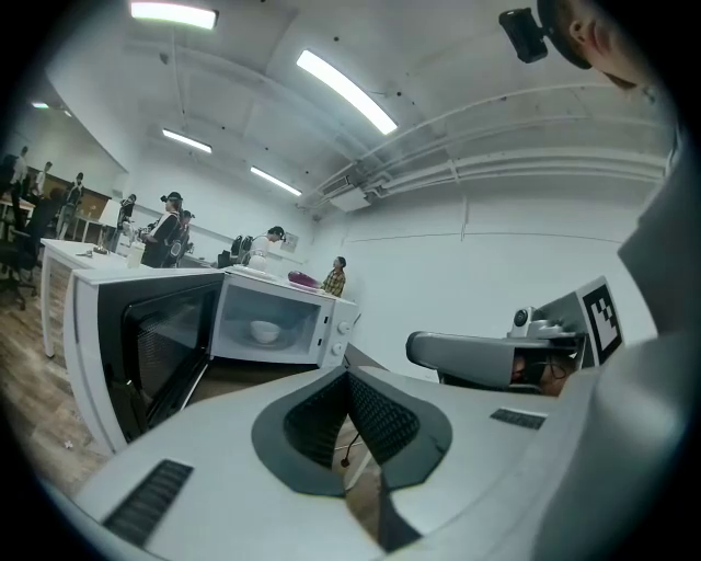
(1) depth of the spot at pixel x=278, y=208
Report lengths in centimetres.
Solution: 424.9 cm
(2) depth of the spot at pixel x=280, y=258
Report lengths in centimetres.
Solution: 460.9 cm
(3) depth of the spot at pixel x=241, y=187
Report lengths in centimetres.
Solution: 356.0 cm
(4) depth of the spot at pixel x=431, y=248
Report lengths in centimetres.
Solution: 216.3 cm
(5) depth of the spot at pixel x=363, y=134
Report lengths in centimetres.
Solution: 217.2 cm
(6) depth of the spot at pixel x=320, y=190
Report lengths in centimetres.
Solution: 344.7 cm
